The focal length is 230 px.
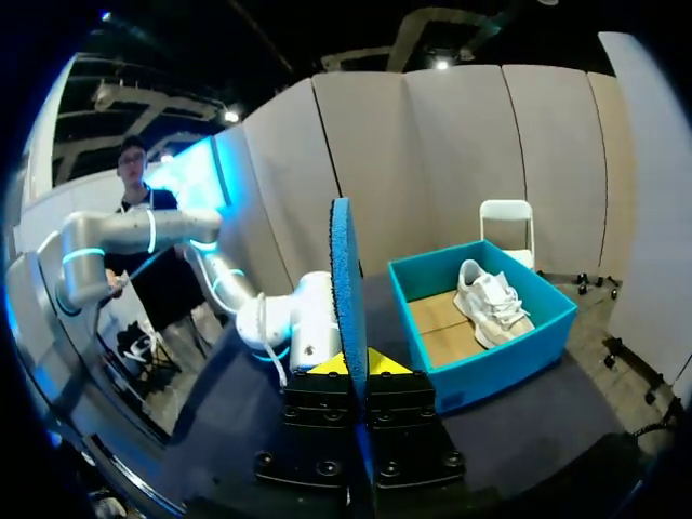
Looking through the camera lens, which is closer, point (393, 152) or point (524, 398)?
point (524, 398)

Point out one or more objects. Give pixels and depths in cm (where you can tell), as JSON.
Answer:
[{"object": "box", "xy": [507, 351], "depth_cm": 26.8}, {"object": "insole", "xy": [344, 281]}]

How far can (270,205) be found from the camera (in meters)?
1.79

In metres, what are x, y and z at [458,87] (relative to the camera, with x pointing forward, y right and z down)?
(1.197, 0.736, -1.344)

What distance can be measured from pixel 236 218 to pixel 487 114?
7.299ft

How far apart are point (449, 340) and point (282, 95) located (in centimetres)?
177.3

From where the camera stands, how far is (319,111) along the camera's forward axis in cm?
121.6

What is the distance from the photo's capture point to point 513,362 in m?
0.28

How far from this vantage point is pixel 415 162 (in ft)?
5.05

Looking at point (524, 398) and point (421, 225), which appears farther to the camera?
point (421, 225)

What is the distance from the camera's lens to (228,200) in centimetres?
164.9

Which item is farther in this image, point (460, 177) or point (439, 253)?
point (460, 177)

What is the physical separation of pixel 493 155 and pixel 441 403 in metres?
1.74

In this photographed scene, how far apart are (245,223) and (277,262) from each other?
1.553 ft

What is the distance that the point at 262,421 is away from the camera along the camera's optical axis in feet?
1.23

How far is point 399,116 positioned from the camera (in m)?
1.39

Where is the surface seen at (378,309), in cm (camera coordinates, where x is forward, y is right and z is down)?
(67.0, 5.4, 13.1)

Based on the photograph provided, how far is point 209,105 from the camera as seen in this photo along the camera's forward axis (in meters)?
3.14
